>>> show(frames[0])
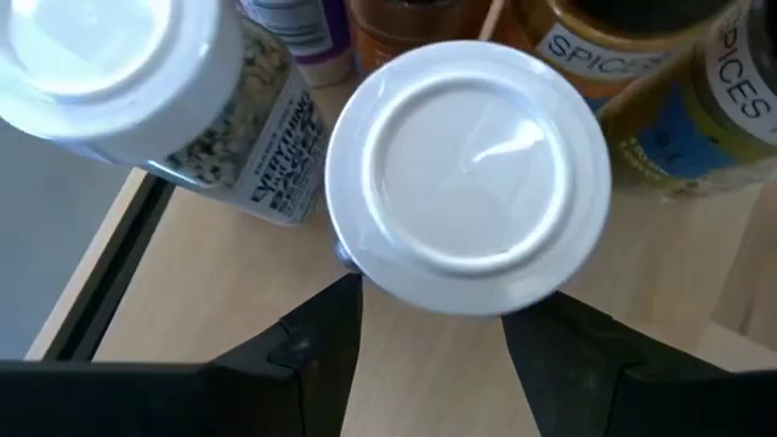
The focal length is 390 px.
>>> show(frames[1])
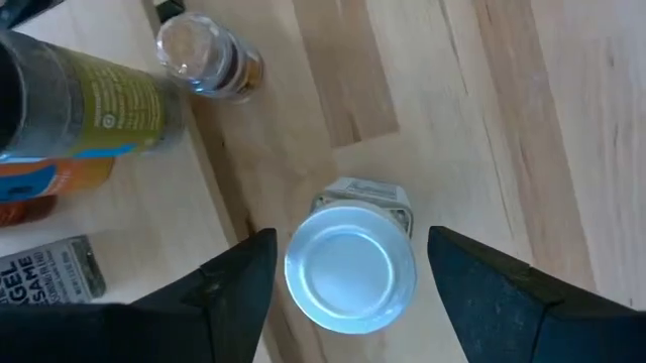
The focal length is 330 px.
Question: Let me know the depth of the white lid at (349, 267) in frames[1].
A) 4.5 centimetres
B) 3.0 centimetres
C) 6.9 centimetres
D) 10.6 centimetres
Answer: D

